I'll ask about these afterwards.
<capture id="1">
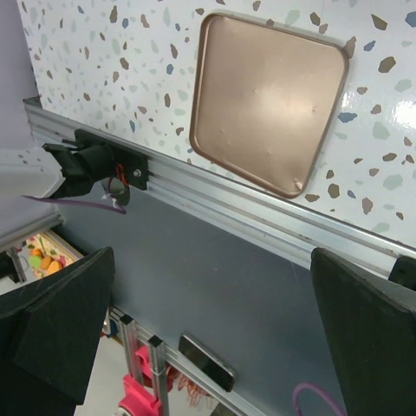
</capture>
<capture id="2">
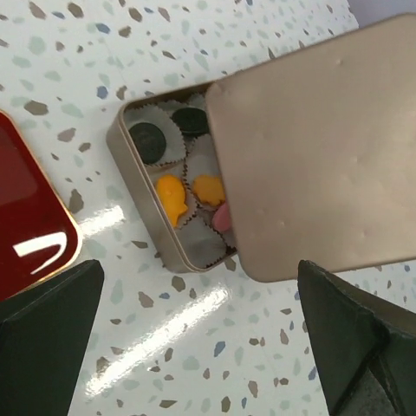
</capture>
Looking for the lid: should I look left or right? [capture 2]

Right.

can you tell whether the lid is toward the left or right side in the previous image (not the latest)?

Right.

